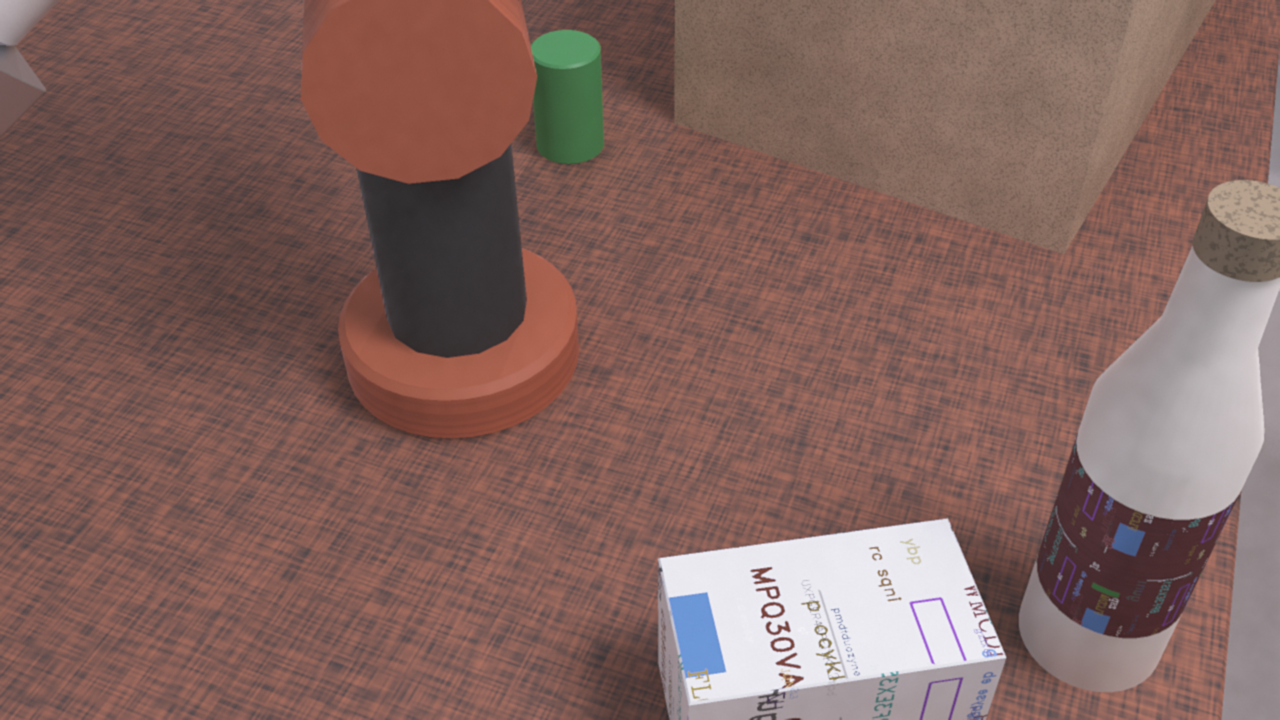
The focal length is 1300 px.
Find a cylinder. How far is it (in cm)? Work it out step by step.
Pixel: (568, 96)
Edge pixels: (565, 30), (570, 163)
Span in the image = sqrt((570 - 565)^2 + (163 - 30)^2) = 133 px
Actual span ≈ 8.0 cm
Depth = focal length * actual span / span in the image = 1300 * 8.0 / 133 = 78.2 cm
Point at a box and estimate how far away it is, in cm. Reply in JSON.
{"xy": [828, 630], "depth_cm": 48.0}
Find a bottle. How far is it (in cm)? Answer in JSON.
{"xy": [1159, 458], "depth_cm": 45.0}
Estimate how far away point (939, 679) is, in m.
0.475
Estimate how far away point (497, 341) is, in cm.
64.9
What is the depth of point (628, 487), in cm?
62.9
